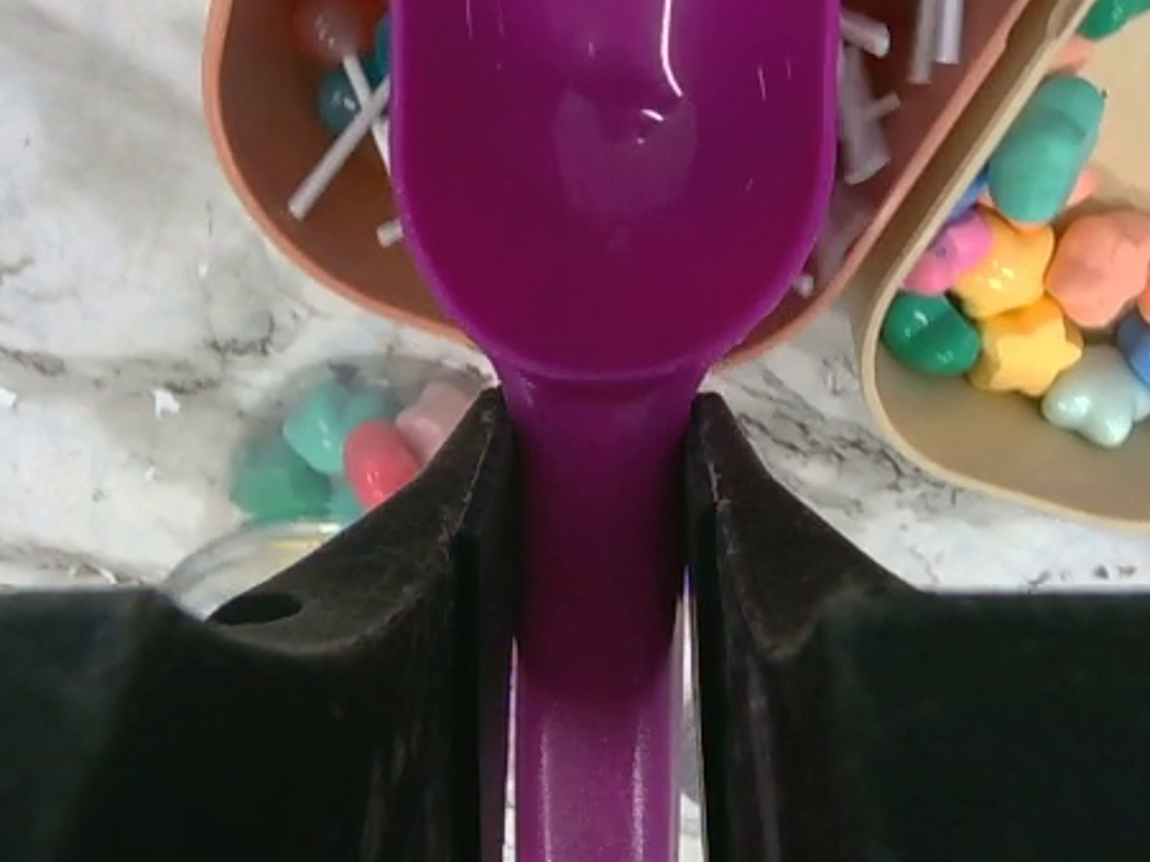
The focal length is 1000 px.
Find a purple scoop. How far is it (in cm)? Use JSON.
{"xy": [613, 156], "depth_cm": 15.2}
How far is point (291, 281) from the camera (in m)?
0.217
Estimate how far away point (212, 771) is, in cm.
4.7
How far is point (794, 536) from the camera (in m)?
0.090
